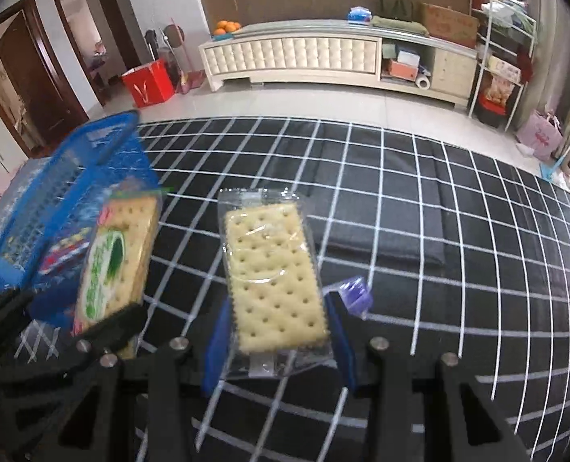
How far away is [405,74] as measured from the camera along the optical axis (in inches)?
42.80

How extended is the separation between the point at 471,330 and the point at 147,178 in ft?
1.28

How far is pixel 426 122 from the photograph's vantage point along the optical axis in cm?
104.8

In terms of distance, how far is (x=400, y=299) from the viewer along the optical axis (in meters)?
0.20

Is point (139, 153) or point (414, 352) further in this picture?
point (139, 153)

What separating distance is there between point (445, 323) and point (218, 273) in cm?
22.6

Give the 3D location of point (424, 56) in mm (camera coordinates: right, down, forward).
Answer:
(812, -1007, 991)

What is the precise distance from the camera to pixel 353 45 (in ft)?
3.42

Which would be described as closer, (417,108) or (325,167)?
(325,167)

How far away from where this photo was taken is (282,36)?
43.19 inches

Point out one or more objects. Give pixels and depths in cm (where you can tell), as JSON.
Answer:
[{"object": "black grid cloth", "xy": [439, 241], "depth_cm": 22.6}, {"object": "red bag", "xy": [148, 83], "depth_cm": 144.3}, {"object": "basket", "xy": [71, 189], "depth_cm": 15.3}, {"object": "clear-wrapped cracker pack", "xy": [273, 277]}, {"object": "cream cabinet", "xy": [317, 55], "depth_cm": 115.9}]

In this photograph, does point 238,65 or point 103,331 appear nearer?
point 103,331

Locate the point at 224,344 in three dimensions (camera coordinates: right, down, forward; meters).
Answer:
(-0.024, 0.045, 0.088)

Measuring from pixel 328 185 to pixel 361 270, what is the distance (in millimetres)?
113

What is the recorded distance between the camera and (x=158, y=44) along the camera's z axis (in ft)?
4.59

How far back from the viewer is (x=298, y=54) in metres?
1.18

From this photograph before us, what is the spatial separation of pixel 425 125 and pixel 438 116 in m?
0.18

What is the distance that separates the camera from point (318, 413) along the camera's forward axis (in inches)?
6.16
